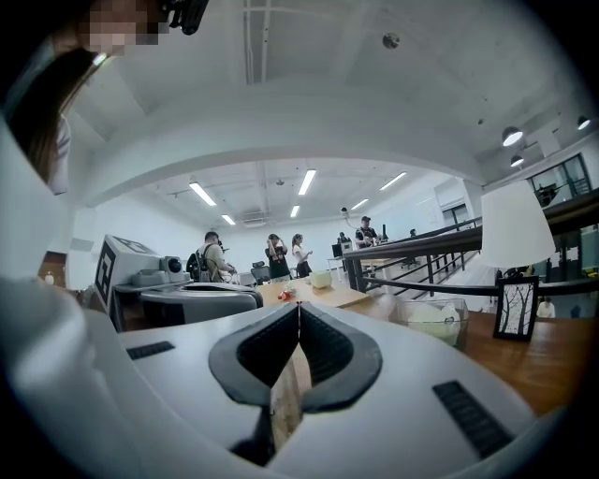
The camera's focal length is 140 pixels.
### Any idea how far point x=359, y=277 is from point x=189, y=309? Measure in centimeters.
I'd say 123.7 centimeters.

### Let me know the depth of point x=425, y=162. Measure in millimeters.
Estimated at 1868 millimeters.

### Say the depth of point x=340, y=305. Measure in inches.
It's 28.0 inches away.

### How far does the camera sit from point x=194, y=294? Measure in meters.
Estimated at 0.090 meters.

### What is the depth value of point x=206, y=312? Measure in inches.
Point x=206, y=312 sits about 3.4 inches away.

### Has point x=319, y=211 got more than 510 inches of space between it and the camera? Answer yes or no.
no

